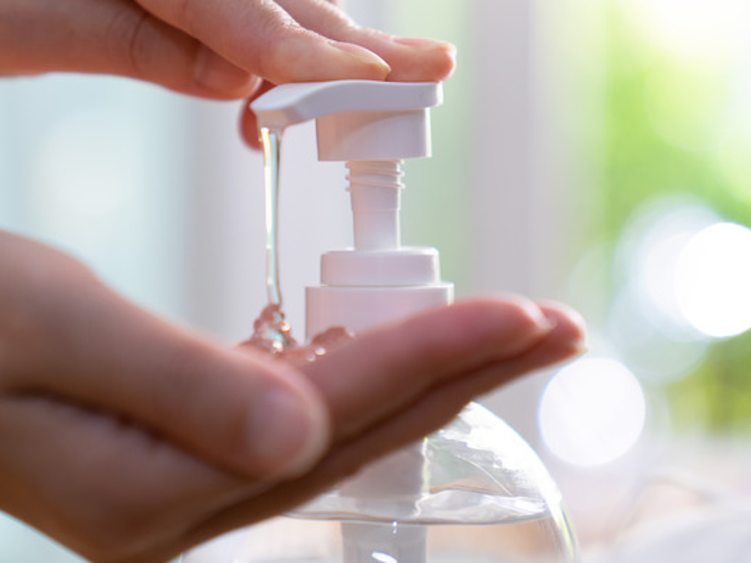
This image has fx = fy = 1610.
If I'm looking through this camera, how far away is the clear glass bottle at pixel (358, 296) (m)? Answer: 0.353 metres
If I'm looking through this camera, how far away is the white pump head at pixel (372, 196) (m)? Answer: 0.363 metres
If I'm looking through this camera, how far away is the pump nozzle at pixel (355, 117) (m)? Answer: 0.355 metres
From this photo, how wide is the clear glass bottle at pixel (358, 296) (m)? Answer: 0.080 metres
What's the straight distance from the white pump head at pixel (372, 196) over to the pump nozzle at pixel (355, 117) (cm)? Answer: 1.9 centimetres
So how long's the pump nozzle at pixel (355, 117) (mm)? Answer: 39 millimetres
